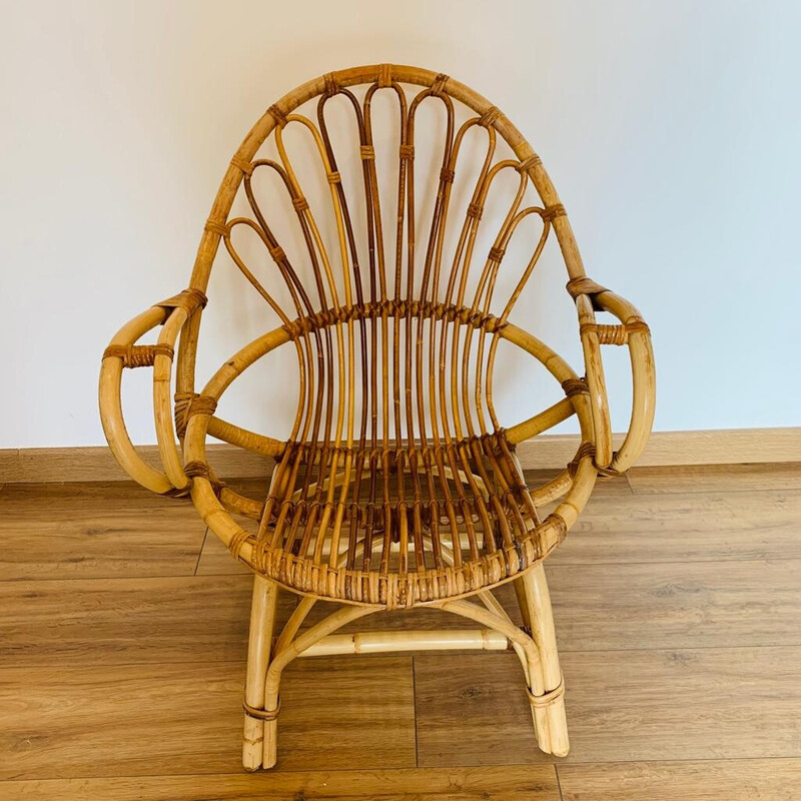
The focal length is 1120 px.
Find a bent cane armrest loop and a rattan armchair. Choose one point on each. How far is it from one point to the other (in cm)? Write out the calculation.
Bent cane armrest loop: pixel (161, 389), depth ≈ 121.0 cm
Rattan armchair: pixel (385, 399), depth ≈ 145.1 cm
Gap across the image ≈ 23.9 cm
Depth gap = 145.1 - 121.0 = 24.1 cm
Total distance = √(gap across the image² + depth gap²) = √(23.9² + 24.1²) = 33.9 cm
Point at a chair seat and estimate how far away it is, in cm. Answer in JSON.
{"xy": [396, 521], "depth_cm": 129.6}
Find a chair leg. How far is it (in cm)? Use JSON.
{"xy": [546, 666], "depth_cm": 137.4}
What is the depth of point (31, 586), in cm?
167.4
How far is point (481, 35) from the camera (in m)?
1.473
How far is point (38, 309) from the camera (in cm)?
171.1
